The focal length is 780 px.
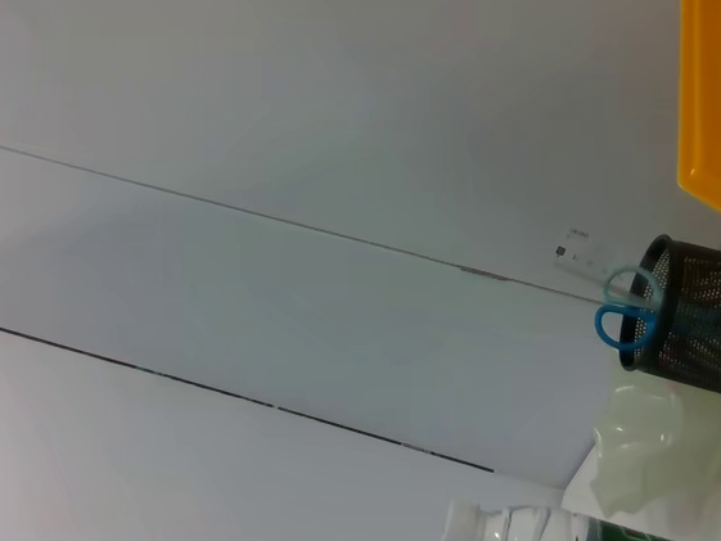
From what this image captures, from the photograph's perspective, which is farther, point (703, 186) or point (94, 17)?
point (94, 17)

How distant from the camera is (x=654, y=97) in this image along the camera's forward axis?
58.5cm

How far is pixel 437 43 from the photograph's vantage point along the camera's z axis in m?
0.599

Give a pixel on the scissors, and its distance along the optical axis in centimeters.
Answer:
(623,315), 48.9 centimeters

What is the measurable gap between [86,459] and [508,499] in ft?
1.852

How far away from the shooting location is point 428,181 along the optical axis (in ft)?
2.318

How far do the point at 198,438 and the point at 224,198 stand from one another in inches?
16.38

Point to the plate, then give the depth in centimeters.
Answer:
(636, 436), 67.0 centimeters

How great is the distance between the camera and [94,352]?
1.132m

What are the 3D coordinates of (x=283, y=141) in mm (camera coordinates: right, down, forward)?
(-71, -119, 718)

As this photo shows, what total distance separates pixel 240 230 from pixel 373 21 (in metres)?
0.310

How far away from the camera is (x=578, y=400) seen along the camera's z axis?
89.6 centimetres

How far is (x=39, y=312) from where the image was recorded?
1090 mm

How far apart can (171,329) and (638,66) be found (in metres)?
0.681

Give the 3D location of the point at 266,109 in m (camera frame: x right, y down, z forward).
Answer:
(-0.084, -0.144, 0.695)

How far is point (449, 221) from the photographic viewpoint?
0.738 metres

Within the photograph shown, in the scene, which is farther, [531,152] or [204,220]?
[204,220]

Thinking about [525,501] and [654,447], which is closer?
[654,447]

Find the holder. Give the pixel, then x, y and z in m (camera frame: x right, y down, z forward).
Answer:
[694, 320], at (0.180, 0.027, 0.424)

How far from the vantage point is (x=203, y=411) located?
3.601 ft
